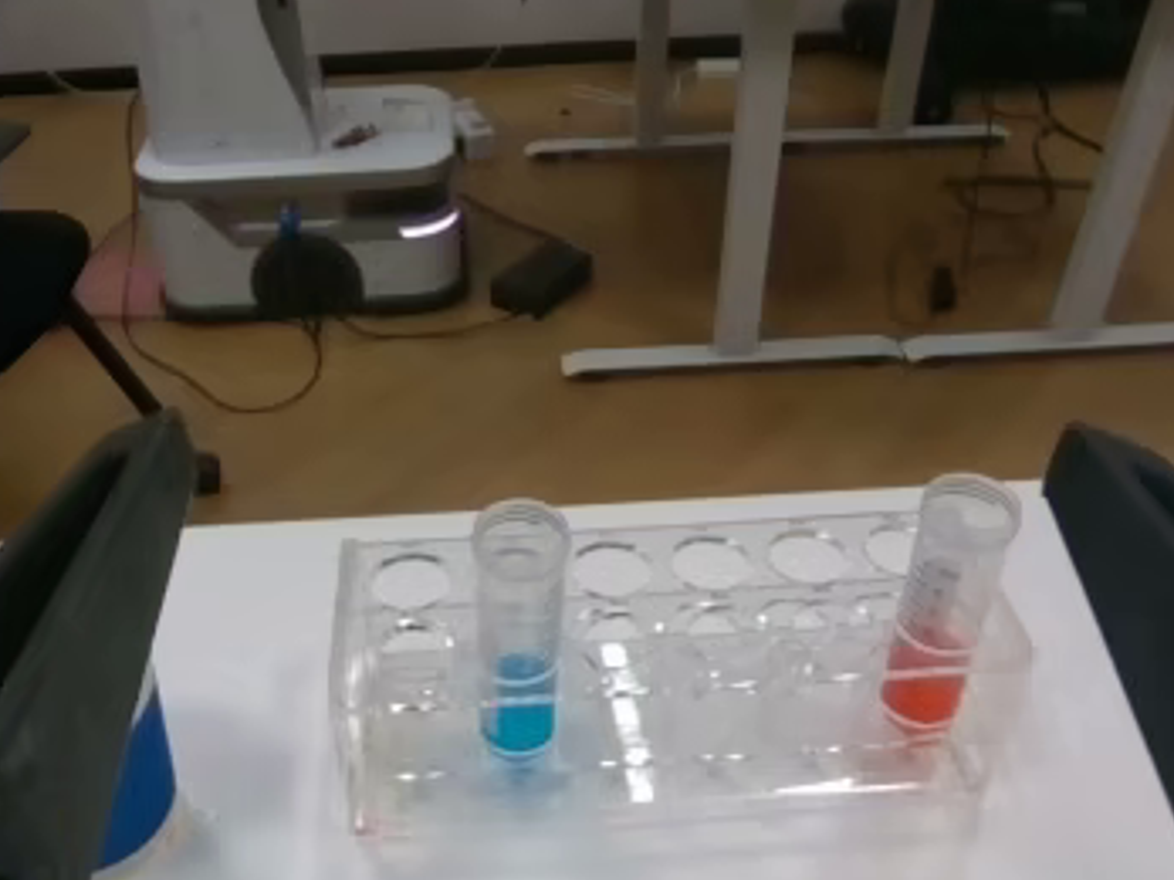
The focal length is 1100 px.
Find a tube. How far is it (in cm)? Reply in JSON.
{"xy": [519, 634], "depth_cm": 35.3}
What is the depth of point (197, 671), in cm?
46.1
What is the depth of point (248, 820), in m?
0.404
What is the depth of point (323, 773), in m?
0.420
